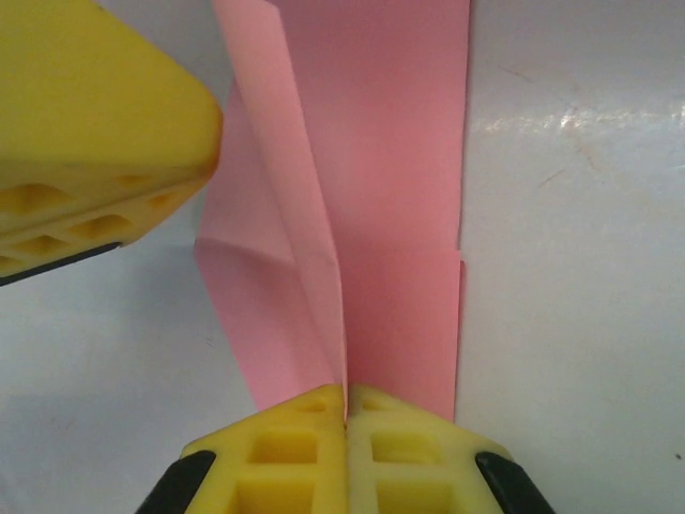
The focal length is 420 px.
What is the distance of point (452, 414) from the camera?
8.7cm

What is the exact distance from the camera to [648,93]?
3.11 inches

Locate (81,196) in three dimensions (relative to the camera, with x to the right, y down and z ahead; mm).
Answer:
(-42, -10, 68)

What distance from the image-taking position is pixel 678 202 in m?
0.072

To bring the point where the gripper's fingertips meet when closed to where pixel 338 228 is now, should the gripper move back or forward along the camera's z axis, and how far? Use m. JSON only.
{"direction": "forward", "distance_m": 0.023}

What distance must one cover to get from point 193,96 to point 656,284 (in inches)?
3.37

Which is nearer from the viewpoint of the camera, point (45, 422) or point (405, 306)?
point (405, 306)

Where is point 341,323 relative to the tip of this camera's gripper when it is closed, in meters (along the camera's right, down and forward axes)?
(-0.001, -0.017, 0.011)

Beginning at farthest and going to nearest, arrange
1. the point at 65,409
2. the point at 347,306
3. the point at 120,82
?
the point at 65,409, the point at 347,306, the point at 120,82

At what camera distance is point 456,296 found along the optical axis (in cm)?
9.2

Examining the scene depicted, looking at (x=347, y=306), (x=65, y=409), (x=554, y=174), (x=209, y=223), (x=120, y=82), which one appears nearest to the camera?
(x=120, y=82)

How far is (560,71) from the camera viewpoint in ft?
0.296

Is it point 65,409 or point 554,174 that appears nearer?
point 554,174

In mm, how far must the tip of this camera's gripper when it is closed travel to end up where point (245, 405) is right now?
42

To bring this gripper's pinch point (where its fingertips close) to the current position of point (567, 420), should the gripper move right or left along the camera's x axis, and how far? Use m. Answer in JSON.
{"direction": "right", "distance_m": 0.039}

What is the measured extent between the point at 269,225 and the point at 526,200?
0.255 ft

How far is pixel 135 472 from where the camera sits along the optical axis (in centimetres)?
14.8

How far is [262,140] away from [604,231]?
10.3 centimetres

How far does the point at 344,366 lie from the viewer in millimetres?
99

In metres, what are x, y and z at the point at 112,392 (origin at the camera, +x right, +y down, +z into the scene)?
(-0.092, 0.055, 0.169)

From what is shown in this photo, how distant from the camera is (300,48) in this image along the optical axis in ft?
0.476

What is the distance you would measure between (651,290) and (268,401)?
9.5 cm

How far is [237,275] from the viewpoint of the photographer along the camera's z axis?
13.9cm

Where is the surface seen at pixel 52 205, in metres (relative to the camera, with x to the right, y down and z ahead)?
(-0.047, -0.008, 0.068)

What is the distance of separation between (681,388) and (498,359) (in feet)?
0.094

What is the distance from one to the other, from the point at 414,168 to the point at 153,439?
127mm

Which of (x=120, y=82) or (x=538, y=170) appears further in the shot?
(x=538, y=170)
